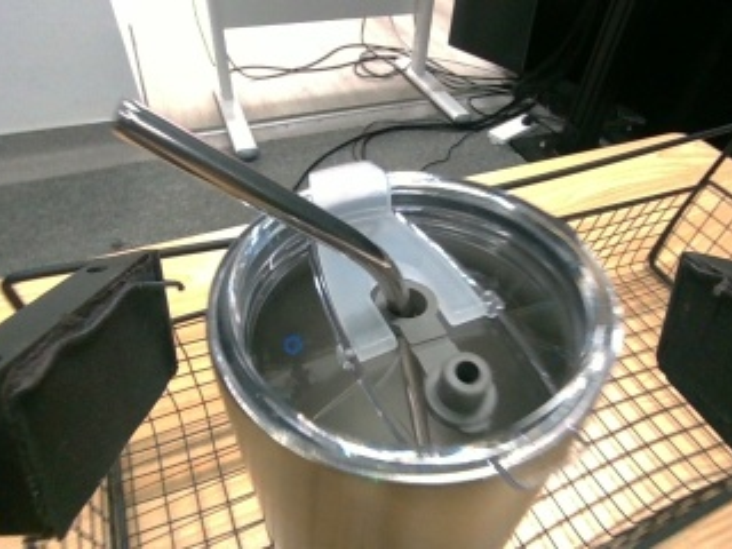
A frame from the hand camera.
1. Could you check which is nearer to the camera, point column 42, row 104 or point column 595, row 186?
Point column 595, row 186 is nearer the lens.
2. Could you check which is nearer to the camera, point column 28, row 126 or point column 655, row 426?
Point column 655, row 426 is nearer the lens.
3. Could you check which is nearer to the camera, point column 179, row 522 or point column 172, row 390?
Point column 179, row 522 is nearer the lens.
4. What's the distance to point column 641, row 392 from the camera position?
27.6 cm, roughly.
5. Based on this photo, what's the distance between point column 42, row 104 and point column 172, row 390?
That's roughly 147.3 cm.
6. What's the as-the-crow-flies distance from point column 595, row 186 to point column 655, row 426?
I get 22.4 cm.
